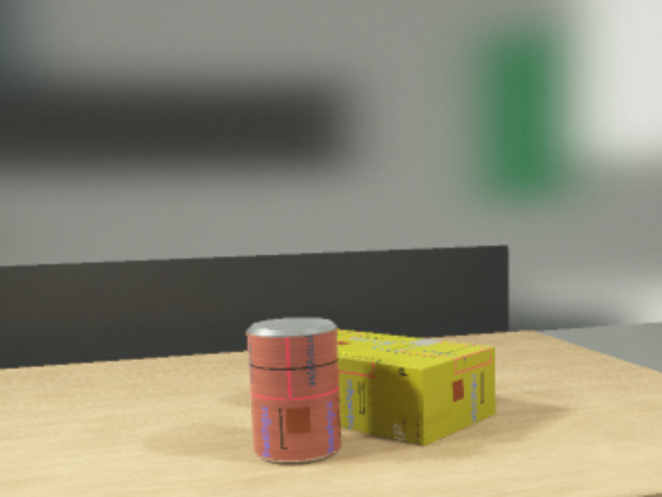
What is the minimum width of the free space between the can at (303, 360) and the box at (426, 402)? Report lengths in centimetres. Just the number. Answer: 3
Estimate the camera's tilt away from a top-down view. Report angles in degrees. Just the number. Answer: 88
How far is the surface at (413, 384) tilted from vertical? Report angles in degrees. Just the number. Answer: 0
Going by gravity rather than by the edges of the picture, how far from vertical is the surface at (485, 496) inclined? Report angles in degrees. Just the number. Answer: 90
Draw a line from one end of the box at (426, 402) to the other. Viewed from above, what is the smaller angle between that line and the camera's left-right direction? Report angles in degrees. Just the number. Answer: 44
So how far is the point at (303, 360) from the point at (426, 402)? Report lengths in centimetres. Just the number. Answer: 12
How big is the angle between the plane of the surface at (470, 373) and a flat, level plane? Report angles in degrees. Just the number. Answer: 90
